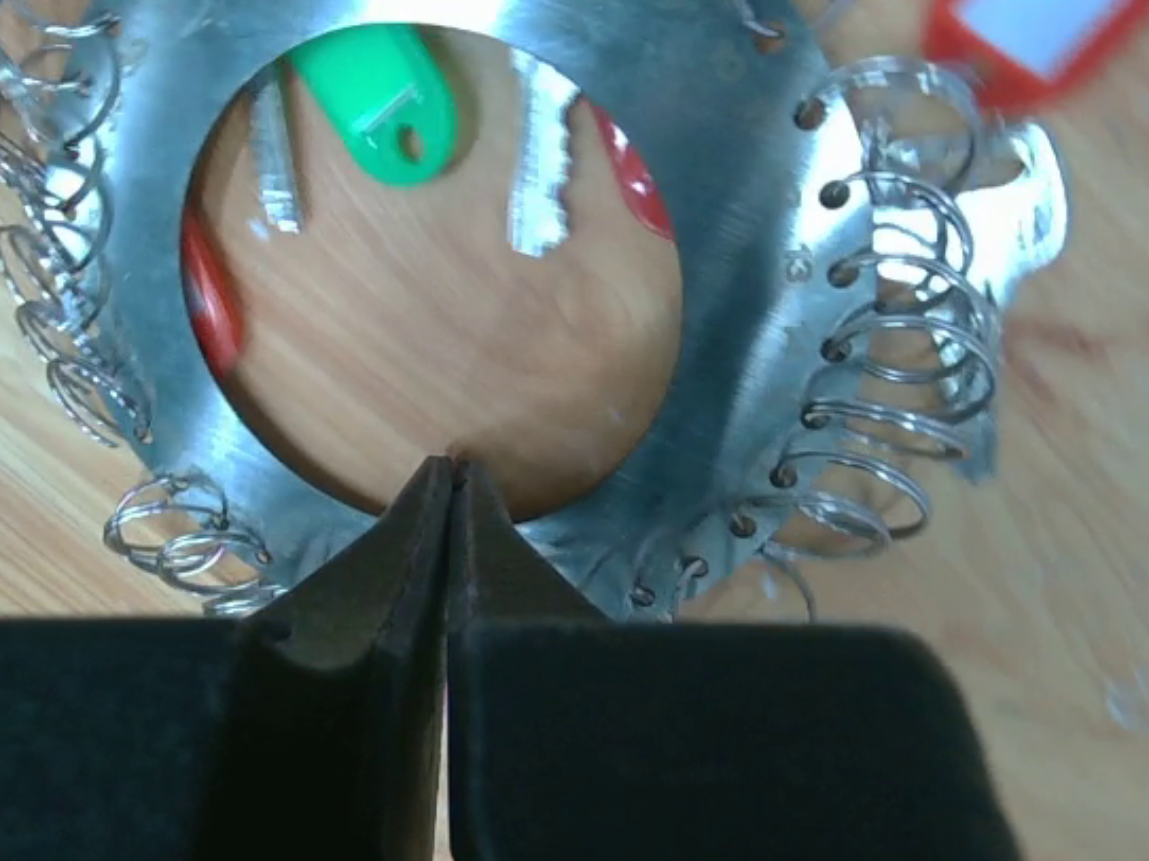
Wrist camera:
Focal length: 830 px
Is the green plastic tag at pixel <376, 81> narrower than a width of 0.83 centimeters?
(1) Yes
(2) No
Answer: 2
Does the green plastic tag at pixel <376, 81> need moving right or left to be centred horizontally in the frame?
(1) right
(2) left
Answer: 1
